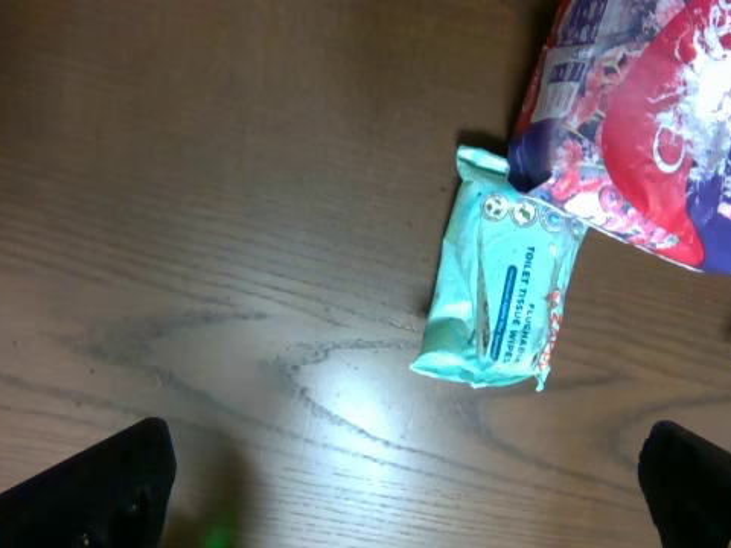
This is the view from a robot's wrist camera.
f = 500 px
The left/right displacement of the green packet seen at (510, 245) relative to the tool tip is 54 mm to the right.
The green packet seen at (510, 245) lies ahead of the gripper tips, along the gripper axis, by 158 mm.
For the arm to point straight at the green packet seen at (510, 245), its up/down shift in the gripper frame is 24 mm down.
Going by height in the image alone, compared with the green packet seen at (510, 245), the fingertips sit lower.
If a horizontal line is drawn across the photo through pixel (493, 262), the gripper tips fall below it.
